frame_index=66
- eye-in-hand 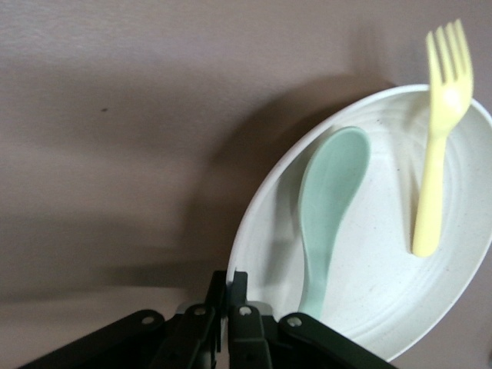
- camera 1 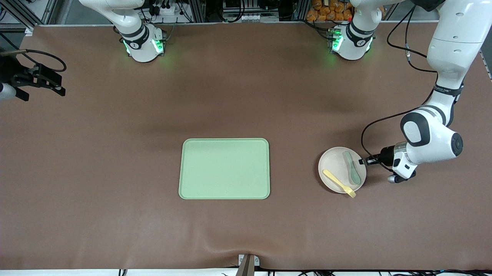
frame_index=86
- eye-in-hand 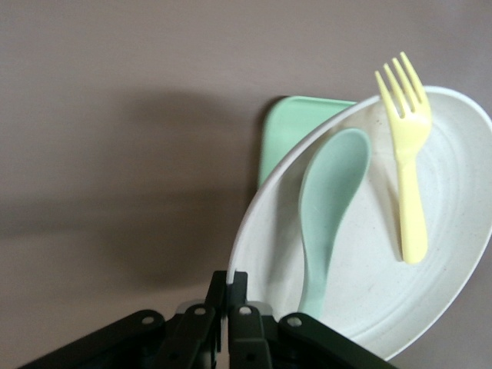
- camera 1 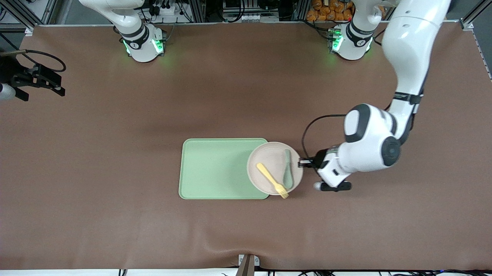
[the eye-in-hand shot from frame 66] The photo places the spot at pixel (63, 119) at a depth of 12.3 centimetres.
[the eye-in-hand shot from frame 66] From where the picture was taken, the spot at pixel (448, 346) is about 31.3 centimetres away.
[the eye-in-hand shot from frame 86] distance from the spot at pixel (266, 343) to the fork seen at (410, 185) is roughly 11.9 centimetres
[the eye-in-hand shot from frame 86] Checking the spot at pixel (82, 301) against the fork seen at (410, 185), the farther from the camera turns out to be the spot at pixel (82, 301).
